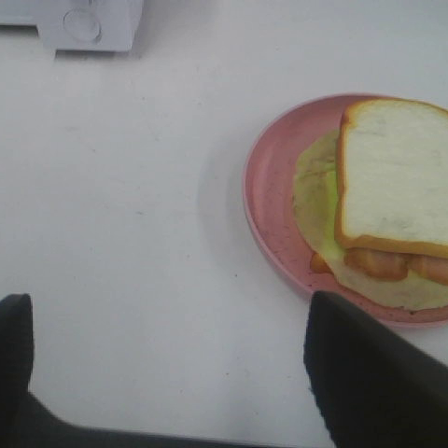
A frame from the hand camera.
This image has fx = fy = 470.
You point straight at the microwave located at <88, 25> after moving 7.0 cm to the left and 7.4 cm up.
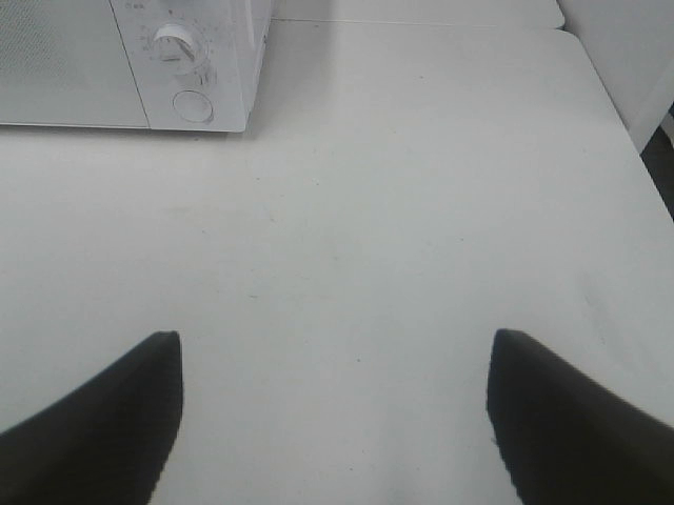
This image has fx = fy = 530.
You point straight at the round door button located at <193, 105> after moving 12.5 cm to the left and 0.8 cm up.
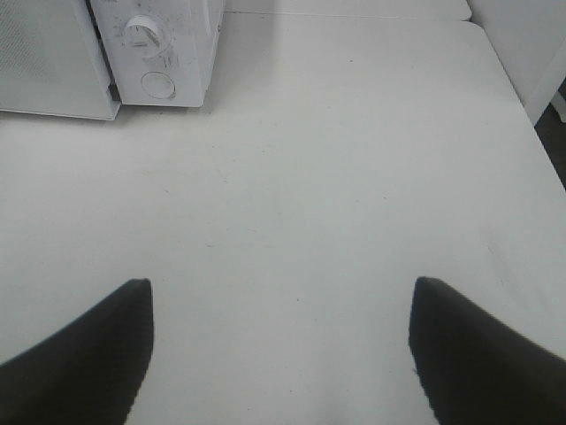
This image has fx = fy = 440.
You point straight at the microwave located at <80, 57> after moving 20.4 cm to the left and 4.1 cm up.
